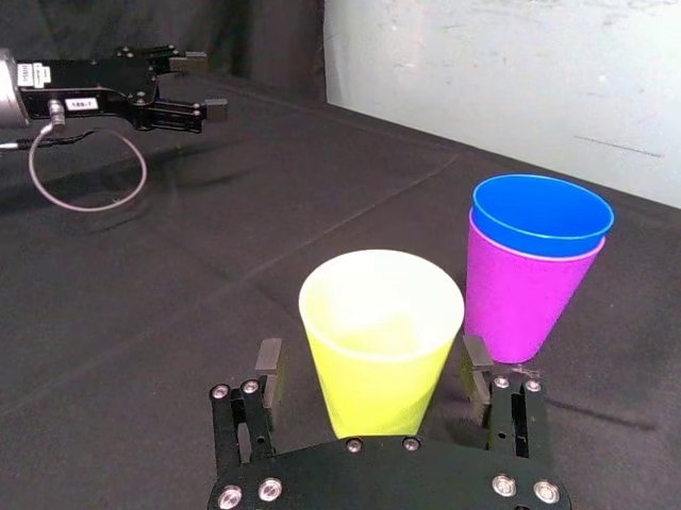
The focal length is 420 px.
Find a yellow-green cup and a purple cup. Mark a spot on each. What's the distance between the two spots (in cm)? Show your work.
Yellow-green cup: pixel (381, 310), depth ≈ 19.5 cm
Purple cup: pixel (518, 292), depth ≈ 20.1 cm
Gap across the image ≈ 6.7 cm
Depth gap = 20.1 - 19.5 = 0.6 cm
Total distance = √(gap across the image² + depth gap²) = √(6.7² + 0.6²) = 6.7 cm
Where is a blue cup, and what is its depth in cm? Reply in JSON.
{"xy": [537, 215], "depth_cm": 23.4}
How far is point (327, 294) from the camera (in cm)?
18.3
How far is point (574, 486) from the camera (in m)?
0.18
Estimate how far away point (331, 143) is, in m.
0.52
